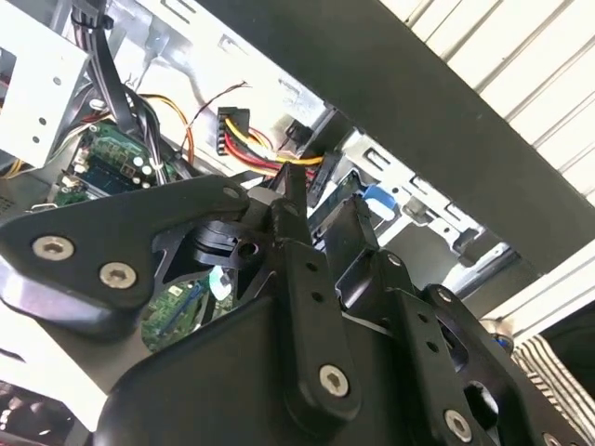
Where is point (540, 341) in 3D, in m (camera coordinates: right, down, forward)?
(0.481, 0.236, 0.716)

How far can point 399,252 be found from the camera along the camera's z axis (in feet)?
0.918

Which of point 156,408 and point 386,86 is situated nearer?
point 156,408

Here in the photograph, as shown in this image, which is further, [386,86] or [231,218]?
[386,86]

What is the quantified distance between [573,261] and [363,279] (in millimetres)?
394

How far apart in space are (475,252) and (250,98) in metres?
0.215

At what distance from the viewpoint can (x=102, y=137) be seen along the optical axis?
31.2 centimetres

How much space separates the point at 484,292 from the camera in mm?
184

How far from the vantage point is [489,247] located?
17.6 cm

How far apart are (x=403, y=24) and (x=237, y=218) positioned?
3.39 inches

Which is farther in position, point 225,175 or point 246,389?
point 225,175

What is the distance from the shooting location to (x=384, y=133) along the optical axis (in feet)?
0.469

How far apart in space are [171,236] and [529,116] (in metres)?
0.335

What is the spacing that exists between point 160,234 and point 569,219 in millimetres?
171

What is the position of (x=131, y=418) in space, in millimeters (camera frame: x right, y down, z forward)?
(-23, 27, 50)

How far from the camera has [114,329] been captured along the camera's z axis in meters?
0.064

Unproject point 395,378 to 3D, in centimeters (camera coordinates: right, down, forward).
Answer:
(2.2, 3.4, 7.9)

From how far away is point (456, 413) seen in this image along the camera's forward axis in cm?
6.8

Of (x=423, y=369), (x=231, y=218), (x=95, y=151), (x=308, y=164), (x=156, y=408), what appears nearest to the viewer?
(x=156, y=408)

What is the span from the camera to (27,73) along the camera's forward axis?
0.144 m

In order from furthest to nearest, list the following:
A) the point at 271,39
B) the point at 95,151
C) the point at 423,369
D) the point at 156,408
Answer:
the point at 95,151, the point at 271,39, the point at 423,369, the point at 156,408

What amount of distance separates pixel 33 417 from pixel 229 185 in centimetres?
35.7

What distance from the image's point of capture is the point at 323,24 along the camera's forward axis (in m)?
0.123
